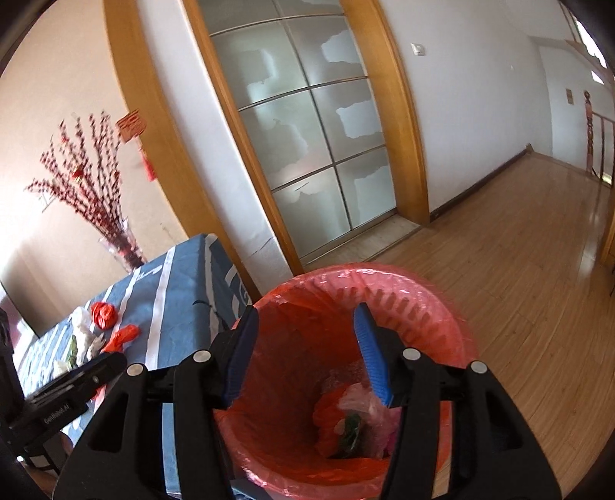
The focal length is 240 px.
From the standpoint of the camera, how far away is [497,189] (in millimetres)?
1598

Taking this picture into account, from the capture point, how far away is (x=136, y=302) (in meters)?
0.411

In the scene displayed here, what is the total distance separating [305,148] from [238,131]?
535mm

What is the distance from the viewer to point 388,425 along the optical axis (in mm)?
244

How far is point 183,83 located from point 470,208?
200.9 cm

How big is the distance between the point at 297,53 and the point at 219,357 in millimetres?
1499

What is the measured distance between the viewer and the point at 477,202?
1.554 m

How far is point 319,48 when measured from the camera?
3.397 ft

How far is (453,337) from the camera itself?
0.623ft

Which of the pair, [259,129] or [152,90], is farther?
[259,129]

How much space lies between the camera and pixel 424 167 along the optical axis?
4.317 feet

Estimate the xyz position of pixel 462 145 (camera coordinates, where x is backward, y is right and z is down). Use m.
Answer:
(-1.410, 1.204, -0.804)

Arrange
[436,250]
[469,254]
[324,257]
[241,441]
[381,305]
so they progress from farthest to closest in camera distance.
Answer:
[324,257], [436,250], [469,254], [381,305], [241,441]

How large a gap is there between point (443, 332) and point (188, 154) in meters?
0.994

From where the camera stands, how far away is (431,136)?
126.4 cm

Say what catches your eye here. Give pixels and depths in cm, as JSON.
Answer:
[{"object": "red slatted bin", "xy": [422, 307], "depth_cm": 25.1}]

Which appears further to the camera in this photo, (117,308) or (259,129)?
(259,129)

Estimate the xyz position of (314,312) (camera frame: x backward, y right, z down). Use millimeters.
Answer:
(-336, 11, 90)
